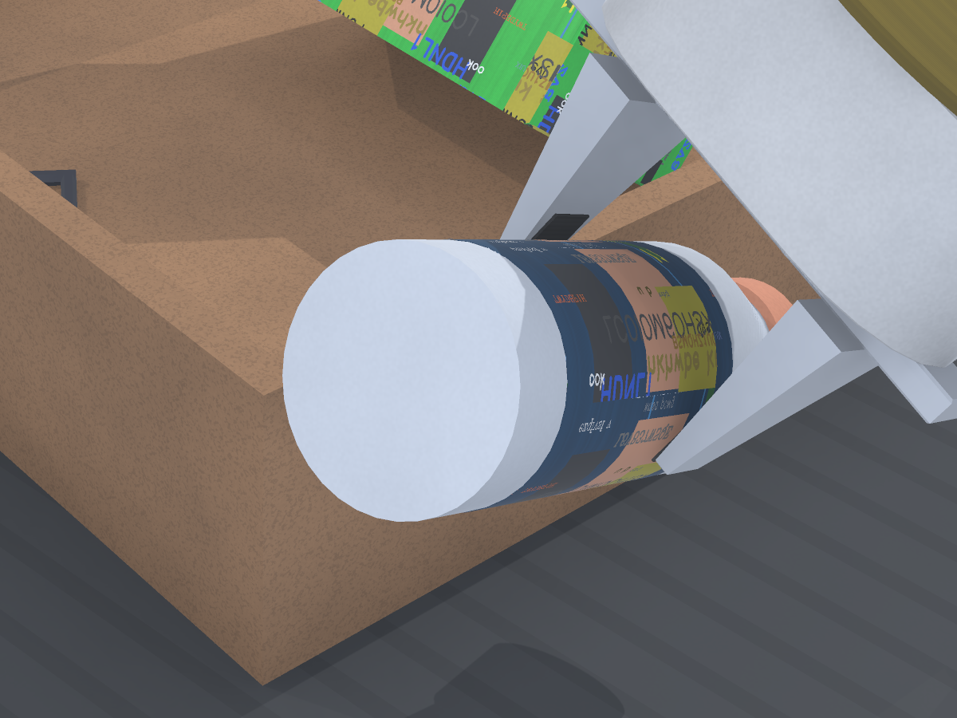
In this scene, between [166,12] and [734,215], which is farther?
[166,12]

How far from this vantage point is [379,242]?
35.5 centimetres

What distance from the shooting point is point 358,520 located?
457mm

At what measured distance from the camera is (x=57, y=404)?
1.593ft

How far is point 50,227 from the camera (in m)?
0.46

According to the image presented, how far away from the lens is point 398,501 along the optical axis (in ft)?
1.17

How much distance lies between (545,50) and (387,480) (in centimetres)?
22.9

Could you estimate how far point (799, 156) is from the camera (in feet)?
1.18

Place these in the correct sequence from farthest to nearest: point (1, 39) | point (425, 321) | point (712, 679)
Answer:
point (1, 39) > point (712, 679) > point (425, 321)

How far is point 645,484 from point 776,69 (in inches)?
6.98

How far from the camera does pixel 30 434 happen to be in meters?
0.50

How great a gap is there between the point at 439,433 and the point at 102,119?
311mm

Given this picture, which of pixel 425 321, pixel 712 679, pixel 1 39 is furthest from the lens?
pixel 1 39

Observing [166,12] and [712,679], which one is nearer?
[712,679]

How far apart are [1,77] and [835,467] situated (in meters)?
0.27

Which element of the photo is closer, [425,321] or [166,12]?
[425,321]

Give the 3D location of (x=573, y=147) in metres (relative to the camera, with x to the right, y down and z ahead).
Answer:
(0.017, -0.037, 0.395)

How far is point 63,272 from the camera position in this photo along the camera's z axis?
46.0 cm

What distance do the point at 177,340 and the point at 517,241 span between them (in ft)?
0.28

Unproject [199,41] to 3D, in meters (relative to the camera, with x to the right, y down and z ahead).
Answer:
(-0.084, -0.095, 0.674)

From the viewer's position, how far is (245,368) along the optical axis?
1.389 feet

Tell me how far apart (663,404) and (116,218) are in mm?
246

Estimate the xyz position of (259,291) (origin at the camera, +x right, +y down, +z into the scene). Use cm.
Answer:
(-5.6, -1.7, 57.0)
